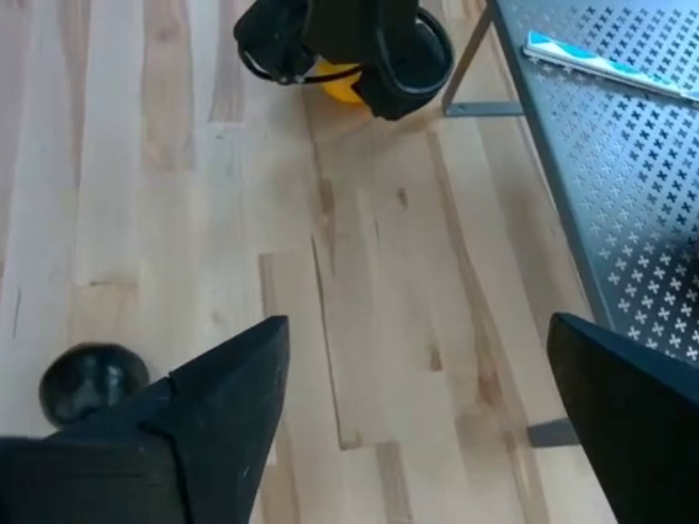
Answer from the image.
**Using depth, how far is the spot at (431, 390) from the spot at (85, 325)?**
Looks like 254 millimeters.

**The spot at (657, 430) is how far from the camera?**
68 millimeters, roughly.

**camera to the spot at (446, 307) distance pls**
It's roughly 385 millimeters from the lens.

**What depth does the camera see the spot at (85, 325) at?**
Somewhere near 348 millimeters.

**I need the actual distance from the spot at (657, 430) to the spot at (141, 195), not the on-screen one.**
approx 392 millimeters

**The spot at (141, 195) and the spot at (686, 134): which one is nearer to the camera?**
It looks like the spot at (686, 134) is nearer.

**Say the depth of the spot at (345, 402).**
It's about 348 millimeters away.

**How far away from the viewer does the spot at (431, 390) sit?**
I'd estimate 358 millimeters.

